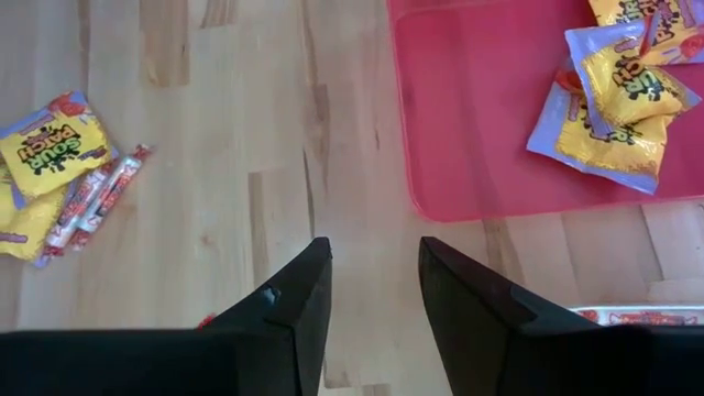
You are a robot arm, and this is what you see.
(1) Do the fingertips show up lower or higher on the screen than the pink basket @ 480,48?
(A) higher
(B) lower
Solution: (B) lower
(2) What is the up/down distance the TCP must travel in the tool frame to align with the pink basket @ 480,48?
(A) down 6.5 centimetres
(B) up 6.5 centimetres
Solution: (B) up 6.5 centimetres
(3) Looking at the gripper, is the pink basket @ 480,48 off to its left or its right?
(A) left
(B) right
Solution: (B) right
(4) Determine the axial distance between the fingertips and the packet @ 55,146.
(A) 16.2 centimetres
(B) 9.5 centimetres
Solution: (A) 16.2 centimetres
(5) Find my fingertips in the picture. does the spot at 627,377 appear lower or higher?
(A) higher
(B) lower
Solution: (B) lower
